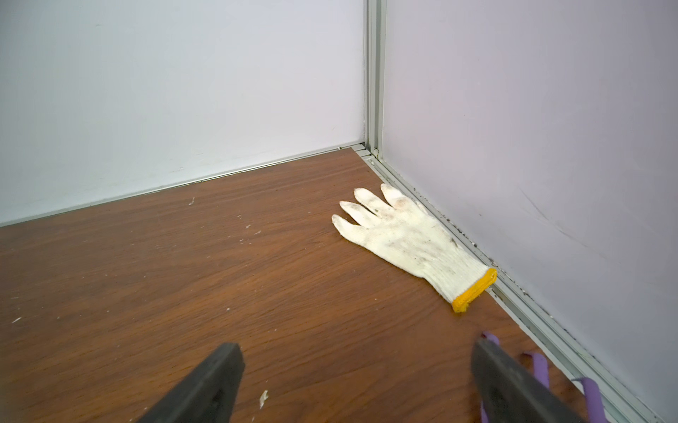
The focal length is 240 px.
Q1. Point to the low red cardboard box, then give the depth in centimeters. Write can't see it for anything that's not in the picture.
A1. can't see it

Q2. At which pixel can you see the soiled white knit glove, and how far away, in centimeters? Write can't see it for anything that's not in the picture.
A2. column 407, row 238, 31.4 cm

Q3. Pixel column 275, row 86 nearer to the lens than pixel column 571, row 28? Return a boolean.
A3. false

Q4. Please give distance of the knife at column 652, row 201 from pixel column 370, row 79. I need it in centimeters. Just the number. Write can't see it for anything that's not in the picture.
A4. can't see it

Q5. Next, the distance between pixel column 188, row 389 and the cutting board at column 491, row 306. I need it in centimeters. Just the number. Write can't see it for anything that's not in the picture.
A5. can't see it

